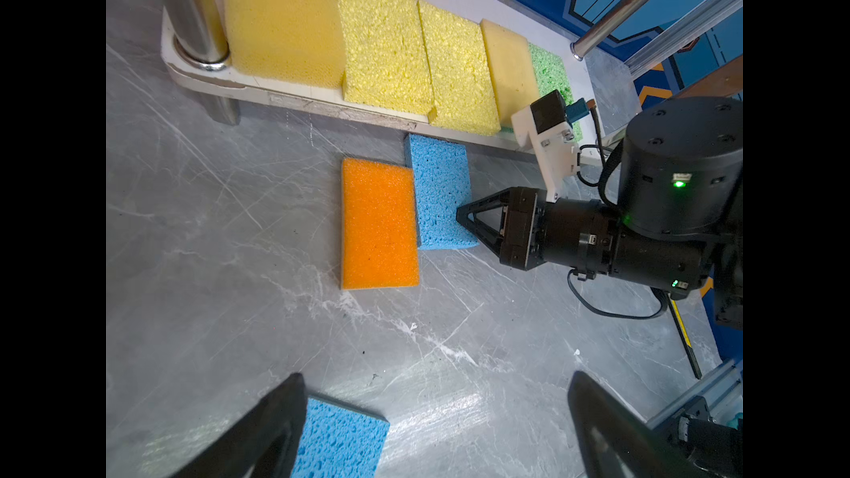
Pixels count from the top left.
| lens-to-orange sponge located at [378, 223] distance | 10 inches |
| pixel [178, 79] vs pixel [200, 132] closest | Pixel [178, 79] |
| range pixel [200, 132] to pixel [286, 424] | 9 inches |
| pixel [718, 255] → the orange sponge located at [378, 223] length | 10 inches |
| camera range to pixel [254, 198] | 9 inches |
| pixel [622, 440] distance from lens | 3 inches |
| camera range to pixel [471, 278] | 12 inches |
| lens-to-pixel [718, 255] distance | 7 inches |
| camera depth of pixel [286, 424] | 3 inches |
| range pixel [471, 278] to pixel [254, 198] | 9 inches |
